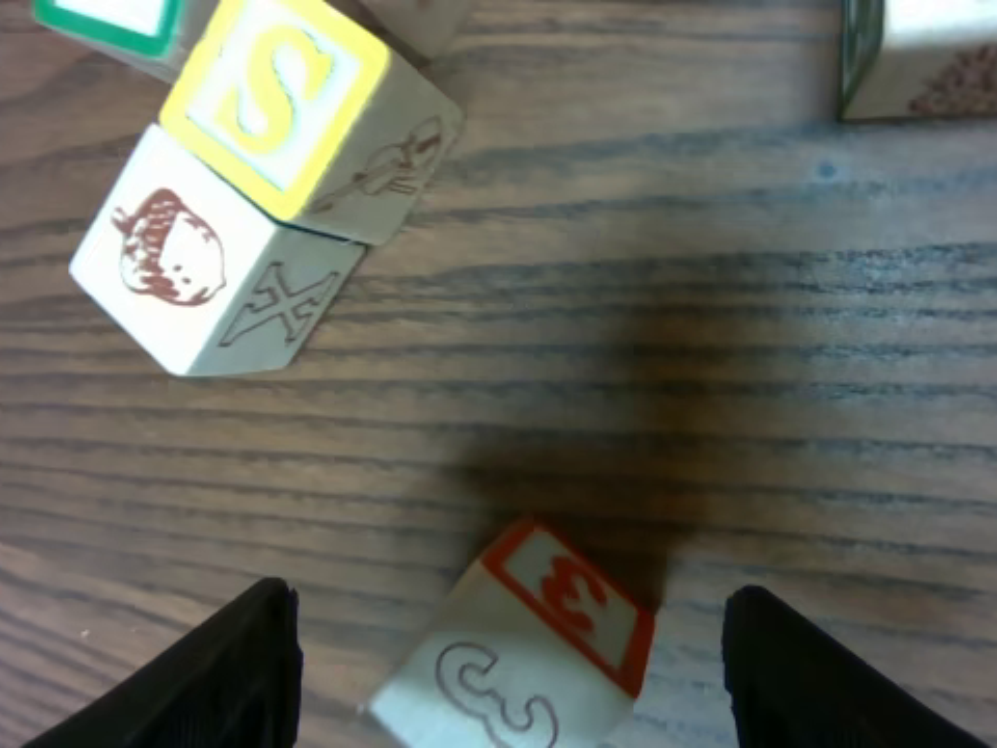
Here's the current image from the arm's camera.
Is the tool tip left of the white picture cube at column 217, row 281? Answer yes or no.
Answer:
no
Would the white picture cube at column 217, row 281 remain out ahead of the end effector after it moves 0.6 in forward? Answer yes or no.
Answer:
yes
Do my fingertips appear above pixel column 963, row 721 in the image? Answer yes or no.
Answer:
yes
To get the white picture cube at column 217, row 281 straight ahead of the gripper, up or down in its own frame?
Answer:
up
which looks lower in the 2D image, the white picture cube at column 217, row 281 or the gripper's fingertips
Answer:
the gripper's fingertips
